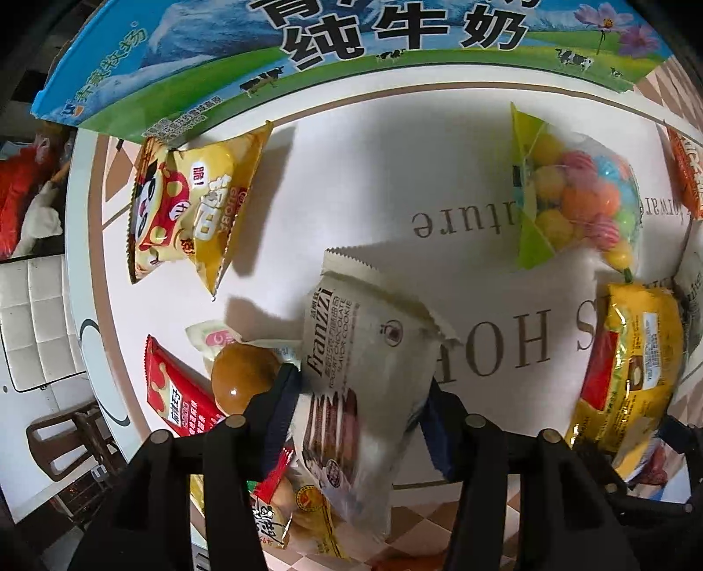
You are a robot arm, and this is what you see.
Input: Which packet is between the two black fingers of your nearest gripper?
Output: The Franzzi packet
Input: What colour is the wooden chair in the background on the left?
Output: Brown
Input: Checking: how far is the point at 424,160 from the red packet near 175,400? Reply in plain English.
Output: About 21.1 cm apart.
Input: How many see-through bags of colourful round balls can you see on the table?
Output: Just one
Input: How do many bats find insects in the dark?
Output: They make high-pitched calls and listen for the echoes.
